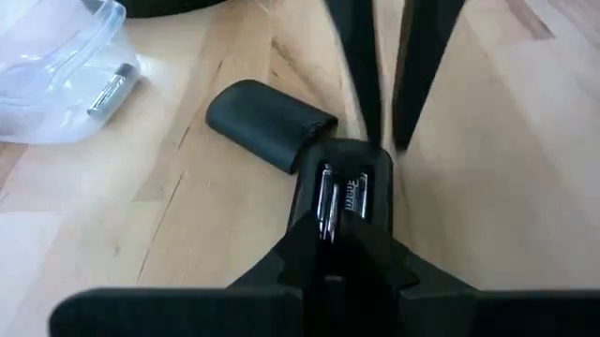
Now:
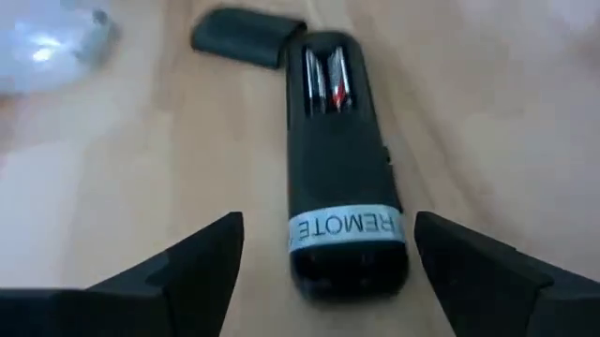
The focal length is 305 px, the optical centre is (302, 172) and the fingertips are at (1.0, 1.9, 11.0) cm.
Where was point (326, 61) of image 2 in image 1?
[345, 187]
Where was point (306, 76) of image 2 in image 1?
[316, 198]
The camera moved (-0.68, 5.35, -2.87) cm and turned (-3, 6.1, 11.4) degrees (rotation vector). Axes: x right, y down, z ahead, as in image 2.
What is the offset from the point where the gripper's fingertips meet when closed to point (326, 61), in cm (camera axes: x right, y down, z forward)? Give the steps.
Same point in image 1: (345, 187)
Lens distortion: small
With the camera's turn undone = (345, 187) rotated by (3, -6.1, -11.4) degrees = (313, 166)
Parallax in y = 166 - 61 = 105 px
Pixels from centre = 166 - 172 = -6 px
Depth = (focal length · move down - pixels from centre · move ahead) / parallax = (305 · 5.35 - (-6) · (-2.87)) / 105 = (1631.75 - 17.22) / 105 = 1614.53 / 105 = 15.4 cm
Right of the camera = (x - centre x) · depth / focal length = (326 - 302) · 15.4 / 305 = 1.2 cm
Down from the camera = (y - centre y) · depth / focal length = (61 - 172) · 15.4 / 305 = -5.6 cm
Offset = (right, down, depth) - fingertips = (1.2, -5.6, 15.4) - (1.0, 1.9, 11.0) = (0.2, -7.5, 4.4) cm
Between the fingers? no
